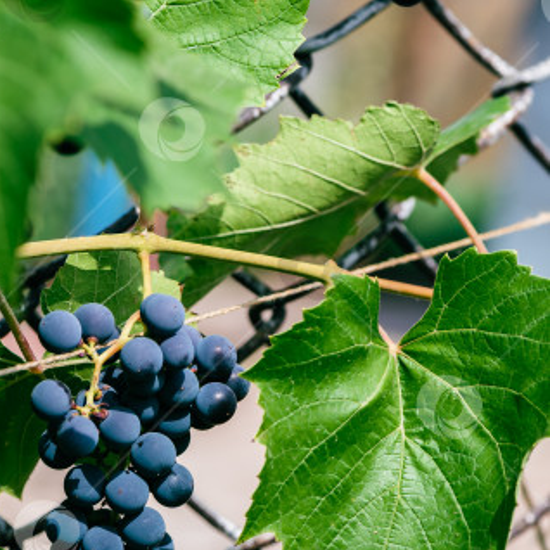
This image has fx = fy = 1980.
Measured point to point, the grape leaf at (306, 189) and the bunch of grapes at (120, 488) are 167 mm apart.
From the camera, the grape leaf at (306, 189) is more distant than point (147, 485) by 107 mm.
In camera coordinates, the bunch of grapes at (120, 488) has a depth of 554 mm.
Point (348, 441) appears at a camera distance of 623 mm.
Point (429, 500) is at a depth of 627 mm.
